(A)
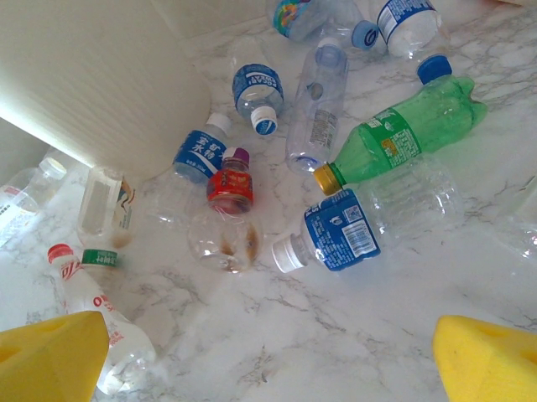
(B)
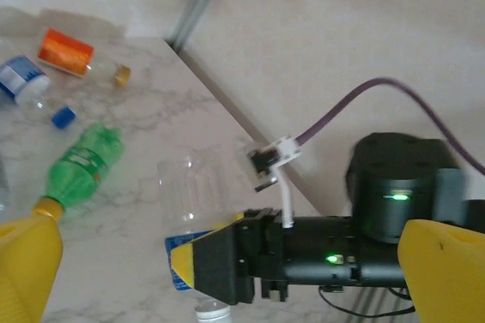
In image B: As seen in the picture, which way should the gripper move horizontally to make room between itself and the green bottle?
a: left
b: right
b: right
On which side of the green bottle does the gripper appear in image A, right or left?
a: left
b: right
a: left
